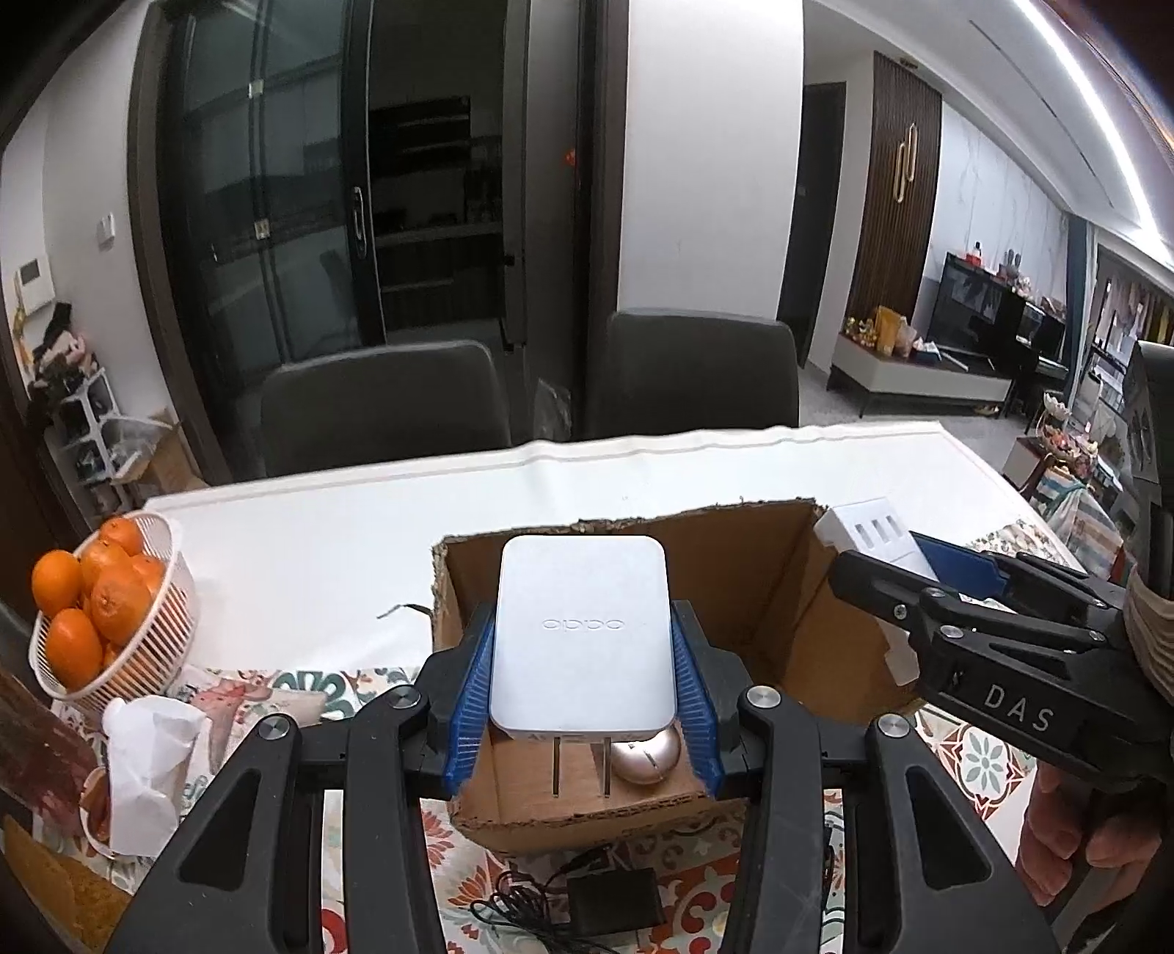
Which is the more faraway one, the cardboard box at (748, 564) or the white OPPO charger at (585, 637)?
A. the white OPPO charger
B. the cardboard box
B.
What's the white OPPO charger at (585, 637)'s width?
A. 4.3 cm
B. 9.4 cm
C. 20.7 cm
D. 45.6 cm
A.
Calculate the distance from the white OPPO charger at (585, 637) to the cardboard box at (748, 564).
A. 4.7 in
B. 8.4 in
B.
